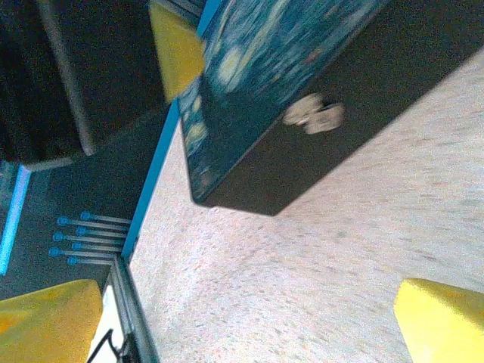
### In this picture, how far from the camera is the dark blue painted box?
16.0 centimetres

